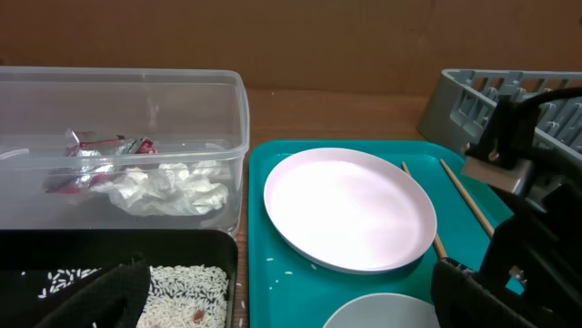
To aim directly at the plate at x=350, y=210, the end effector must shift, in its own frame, down.
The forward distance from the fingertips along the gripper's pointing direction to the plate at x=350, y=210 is 20.6 cm.
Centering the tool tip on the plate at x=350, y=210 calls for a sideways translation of 6.6 cm to the right.
